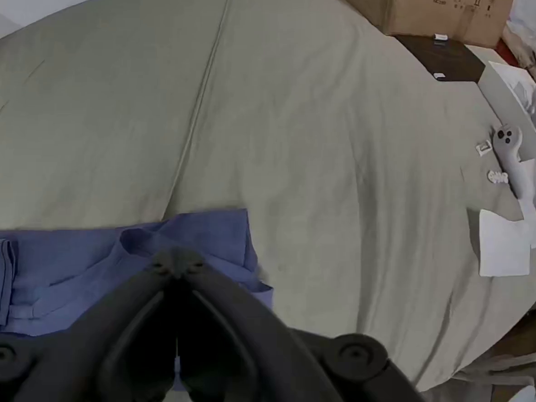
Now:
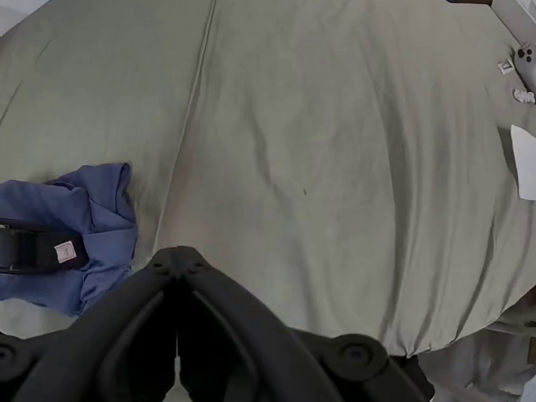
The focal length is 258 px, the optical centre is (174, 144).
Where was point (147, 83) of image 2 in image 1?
[137, 135]
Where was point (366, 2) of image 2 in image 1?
[359, 77]
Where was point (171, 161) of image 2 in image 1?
[155, 222]
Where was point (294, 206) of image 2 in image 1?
[269, 279]
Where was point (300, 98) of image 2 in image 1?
[285, 175]
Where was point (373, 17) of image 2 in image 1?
[364, 95]
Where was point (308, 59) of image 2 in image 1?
[297, 135]
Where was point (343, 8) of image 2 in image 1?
[336, 82]
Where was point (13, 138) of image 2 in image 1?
out of view
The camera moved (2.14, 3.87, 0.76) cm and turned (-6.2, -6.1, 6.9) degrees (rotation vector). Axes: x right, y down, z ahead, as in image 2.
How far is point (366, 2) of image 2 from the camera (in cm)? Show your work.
Match in image 1: (359, 77)
Lens distortion: too large to triangulate
Depth by eye ≈ 28.9 cm
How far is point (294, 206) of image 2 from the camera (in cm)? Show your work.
Match in image 1: (269, 279)
Lens distortion: too large to triangulate
Depth by eye ≈ 21.1 cm
